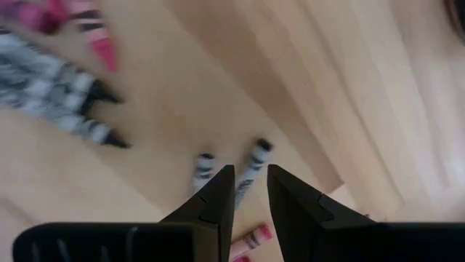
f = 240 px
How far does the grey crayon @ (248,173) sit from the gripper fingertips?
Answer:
The fingertips are 0.8 inches from the grey crayon @ (248,173).
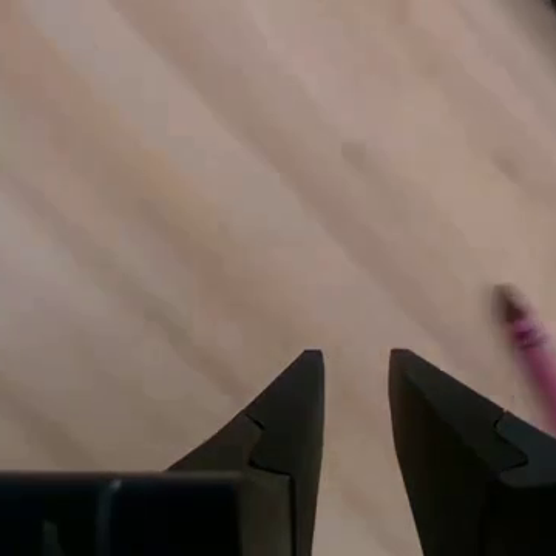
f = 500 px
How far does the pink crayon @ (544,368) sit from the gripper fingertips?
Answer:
The fingertips are 3.8 inches from the pink crayon @ (544,368).
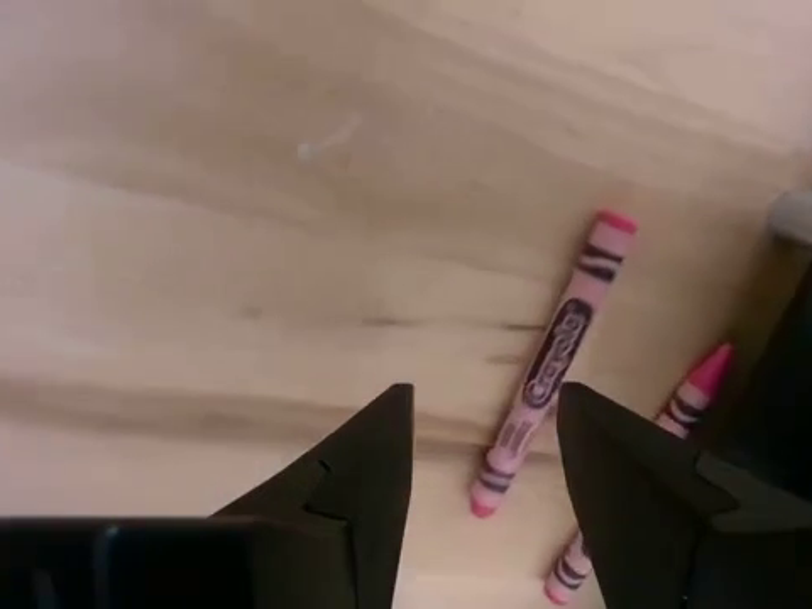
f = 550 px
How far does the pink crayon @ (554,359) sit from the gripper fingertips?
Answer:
The fingertips are 1.1 inches from the pink crayon @ (554,359).
